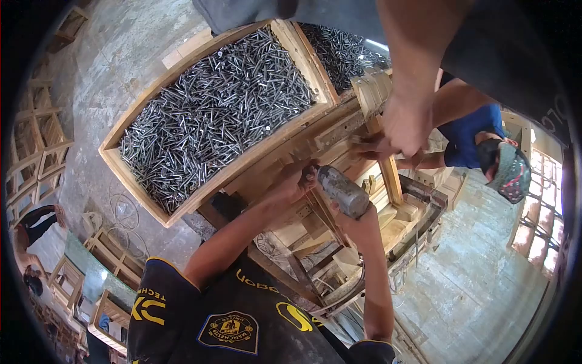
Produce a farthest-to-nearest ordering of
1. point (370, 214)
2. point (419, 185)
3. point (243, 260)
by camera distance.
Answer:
point (419, 185) → point (243, 260) → point (370, 214)

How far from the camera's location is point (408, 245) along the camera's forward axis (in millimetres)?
776

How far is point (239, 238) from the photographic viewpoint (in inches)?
12.72

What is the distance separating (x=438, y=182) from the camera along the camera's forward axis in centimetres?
191.2

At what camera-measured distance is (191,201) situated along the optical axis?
10.69 inches

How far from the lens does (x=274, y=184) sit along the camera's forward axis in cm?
37.1

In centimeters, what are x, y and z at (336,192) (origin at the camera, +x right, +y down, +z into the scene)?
(7.8, 0.3, 31.0)

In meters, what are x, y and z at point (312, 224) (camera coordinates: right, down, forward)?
(0.111, 0.171, 0.924)

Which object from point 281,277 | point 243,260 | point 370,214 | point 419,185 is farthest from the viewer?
point 419,185

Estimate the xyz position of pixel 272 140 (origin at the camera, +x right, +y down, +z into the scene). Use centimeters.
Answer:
(-2.8, -7.7, 28.1)

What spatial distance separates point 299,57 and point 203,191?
0.267 m

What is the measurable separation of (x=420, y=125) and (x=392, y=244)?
0.569 m

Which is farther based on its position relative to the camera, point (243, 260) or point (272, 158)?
point (243, 260)

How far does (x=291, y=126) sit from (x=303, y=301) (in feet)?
1.919

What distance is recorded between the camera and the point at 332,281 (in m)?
2.182

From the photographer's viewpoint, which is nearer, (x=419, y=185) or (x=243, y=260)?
(x=243, y=260)

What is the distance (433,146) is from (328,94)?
2916 millimetres

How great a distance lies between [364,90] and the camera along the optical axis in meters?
0.269

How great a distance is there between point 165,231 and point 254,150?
4.854 ft

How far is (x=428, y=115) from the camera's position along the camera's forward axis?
17.6cm

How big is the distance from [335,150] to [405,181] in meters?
0.787

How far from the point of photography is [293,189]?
1.217 feet
